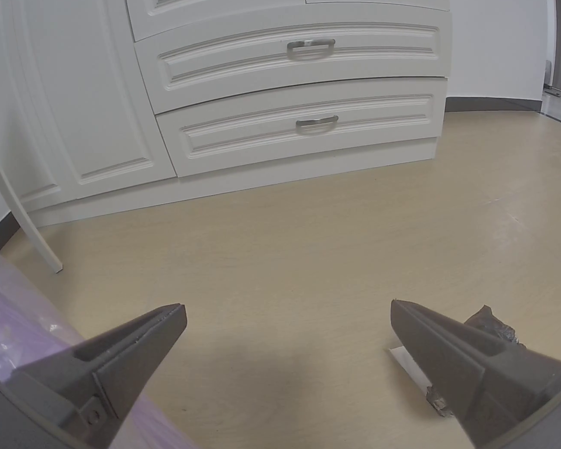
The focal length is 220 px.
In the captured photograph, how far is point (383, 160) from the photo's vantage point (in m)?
0.607

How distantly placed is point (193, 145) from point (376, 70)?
19.54 inches

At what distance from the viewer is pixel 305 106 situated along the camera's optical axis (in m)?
0.487

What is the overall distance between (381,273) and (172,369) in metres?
0.357

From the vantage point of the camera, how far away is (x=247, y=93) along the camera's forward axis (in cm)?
45.6

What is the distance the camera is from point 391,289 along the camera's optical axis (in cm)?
33.0

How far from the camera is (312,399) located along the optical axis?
236mm

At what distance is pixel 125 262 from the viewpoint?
1.529 feet

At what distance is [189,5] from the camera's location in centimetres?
31.3

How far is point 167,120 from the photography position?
47.6cm

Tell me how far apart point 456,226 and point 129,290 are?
688 mm

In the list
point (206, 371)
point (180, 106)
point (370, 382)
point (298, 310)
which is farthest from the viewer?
point (180, 106)

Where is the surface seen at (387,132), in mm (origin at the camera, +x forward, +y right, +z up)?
(541, 296, 247)

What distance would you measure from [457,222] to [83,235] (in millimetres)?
1021

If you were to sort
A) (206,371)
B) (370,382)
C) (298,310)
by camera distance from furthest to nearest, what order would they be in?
(298,310) > (206,371) > (370,382)

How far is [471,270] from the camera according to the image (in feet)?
1.029

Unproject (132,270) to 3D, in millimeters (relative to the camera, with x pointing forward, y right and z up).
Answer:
(445, -327, -109)

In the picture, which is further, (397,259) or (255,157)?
(255,157)

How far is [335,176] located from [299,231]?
0.240 metres

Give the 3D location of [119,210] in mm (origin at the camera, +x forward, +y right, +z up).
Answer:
(644, -533, 34)

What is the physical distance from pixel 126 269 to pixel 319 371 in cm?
44.7

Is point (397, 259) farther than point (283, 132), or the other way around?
point (283, 132)

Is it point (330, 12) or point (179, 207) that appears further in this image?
point (179, 207)
